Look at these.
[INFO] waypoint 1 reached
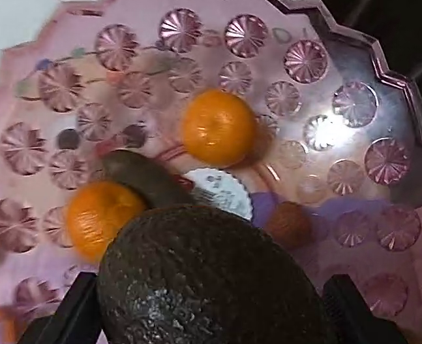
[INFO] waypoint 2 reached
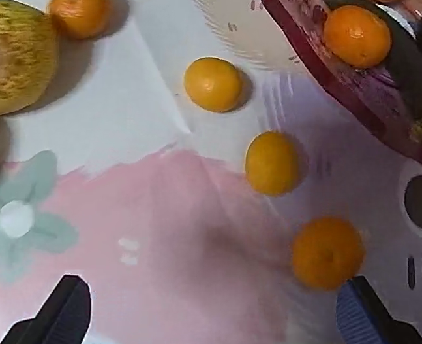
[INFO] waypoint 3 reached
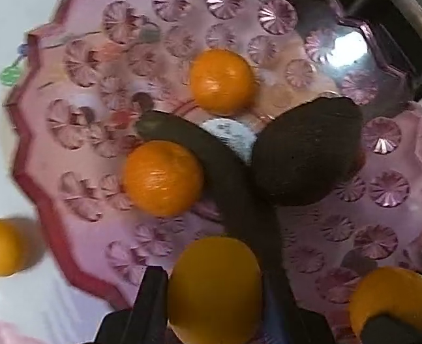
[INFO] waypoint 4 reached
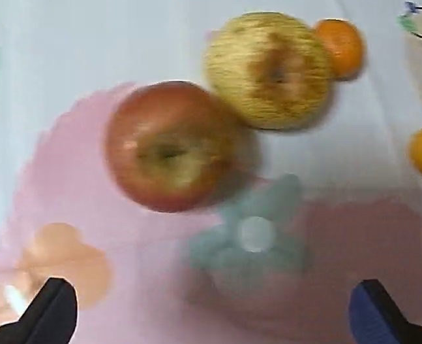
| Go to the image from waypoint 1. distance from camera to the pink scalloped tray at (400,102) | 23 centimetres |
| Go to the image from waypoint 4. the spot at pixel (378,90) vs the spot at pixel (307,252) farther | the spot at pixel (378,90) |
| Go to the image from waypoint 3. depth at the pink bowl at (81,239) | 17 centimetres |
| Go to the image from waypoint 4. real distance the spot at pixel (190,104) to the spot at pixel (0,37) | 15 centimetres |
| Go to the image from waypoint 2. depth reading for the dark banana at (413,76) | 24 centimetres |
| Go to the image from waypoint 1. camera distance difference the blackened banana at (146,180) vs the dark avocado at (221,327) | 14 centimetres |
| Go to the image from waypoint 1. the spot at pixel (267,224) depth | 23 centimetres |
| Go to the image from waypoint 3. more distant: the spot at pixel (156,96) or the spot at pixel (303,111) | the spot at pixel (156,96) |
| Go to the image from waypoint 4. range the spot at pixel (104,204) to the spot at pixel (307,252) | 12 centimetres |
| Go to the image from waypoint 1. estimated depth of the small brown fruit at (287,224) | 23 centimetres |
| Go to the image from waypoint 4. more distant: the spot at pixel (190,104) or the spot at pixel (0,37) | the spot at pixel (0,37) |
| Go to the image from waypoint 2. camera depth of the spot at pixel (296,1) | 24 centimetres |
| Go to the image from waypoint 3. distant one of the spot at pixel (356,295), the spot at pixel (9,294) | the spot at pixel (9,294) |
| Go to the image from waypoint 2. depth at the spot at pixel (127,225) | 22 centimetres |
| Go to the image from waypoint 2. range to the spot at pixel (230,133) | 24 centimetres |
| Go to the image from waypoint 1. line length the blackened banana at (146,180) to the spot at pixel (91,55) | 8 centimetres |
